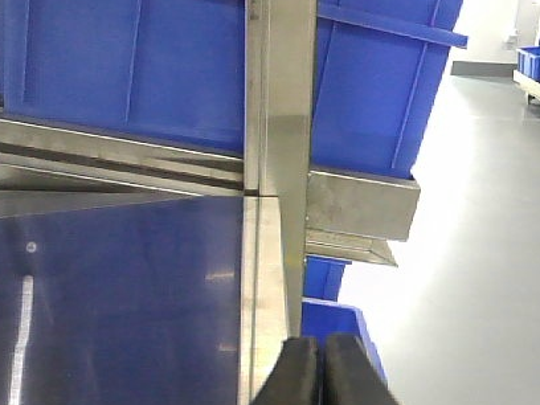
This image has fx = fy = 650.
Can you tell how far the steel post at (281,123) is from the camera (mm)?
Looks like 630 mm.
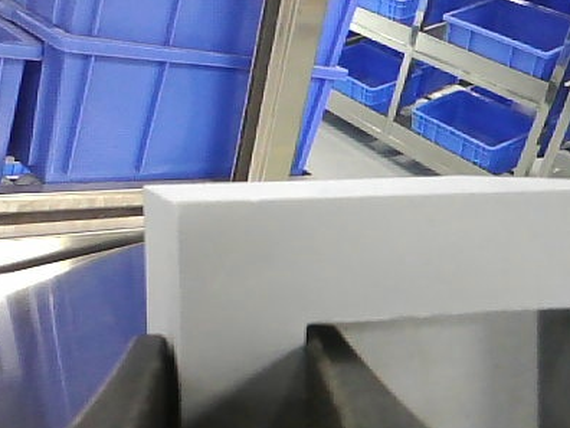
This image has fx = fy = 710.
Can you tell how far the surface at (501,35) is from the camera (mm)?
Looks like 2921 mm.
